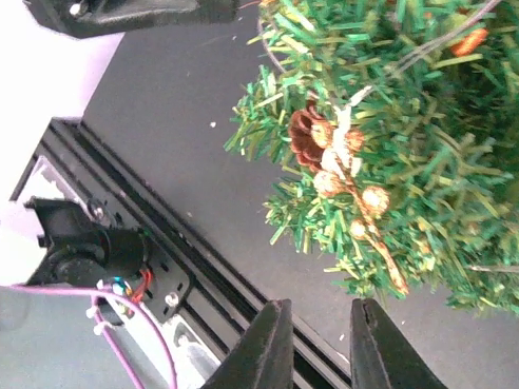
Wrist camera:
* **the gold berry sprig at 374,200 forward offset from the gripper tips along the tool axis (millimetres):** 49
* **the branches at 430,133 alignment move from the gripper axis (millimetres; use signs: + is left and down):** (-38, -22)
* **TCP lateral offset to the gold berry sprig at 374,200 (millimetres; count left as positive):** -18
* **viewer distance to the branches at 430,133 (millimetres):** 144
